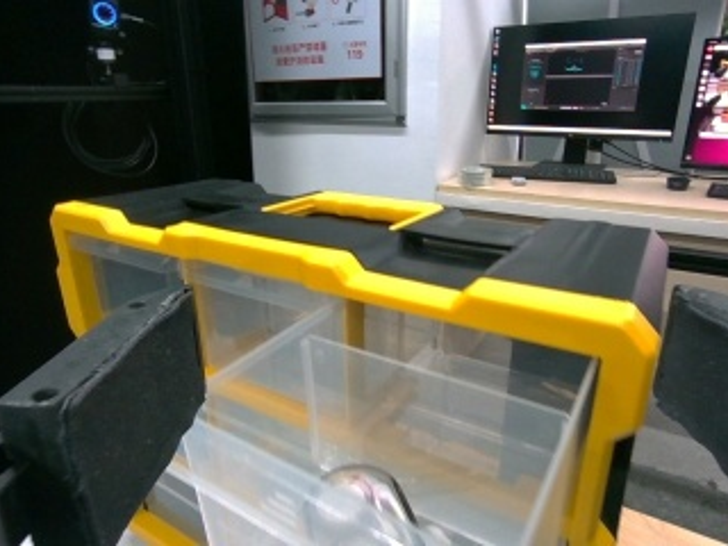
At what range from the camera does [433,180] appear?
4.700ft

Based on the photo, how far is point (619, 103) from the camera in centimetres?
145.2

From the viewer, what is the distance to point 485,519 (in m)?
0.192

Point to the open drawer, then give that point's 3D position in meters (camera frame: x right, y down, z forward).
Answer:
(415, 444), at (0.021, 0.069, 0.198)

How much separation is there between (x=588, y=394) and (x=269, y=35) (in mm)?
1681

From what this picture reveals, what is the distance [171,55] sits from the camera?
1.472m

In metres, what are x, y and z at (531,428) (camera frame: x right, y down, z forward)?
(0.058, 0.054, 0.169)

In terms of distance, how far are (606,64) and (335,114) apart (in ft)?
2.720

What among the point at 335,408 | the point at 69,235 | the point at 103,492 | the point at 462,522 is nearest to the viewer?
the point at 103,492

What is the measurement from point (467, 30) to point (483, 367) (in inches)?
56.65

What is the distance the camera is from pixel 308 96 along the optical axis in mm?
1591

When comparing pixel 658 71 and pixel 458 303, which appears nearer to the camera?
pixel 458 303

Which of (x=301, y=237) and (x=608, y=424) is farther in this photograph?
(x=301, y=237)

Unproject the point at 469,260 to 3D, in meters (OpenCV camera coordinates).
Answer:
(0.055, -0.006, 0.254)

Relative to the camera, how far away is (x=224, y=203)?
1.170ft

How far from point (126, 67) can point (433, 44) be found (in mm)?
865

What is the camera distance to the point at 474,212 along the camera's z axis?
4.580ft

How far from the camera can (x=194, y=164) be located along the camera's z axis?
1.551 m
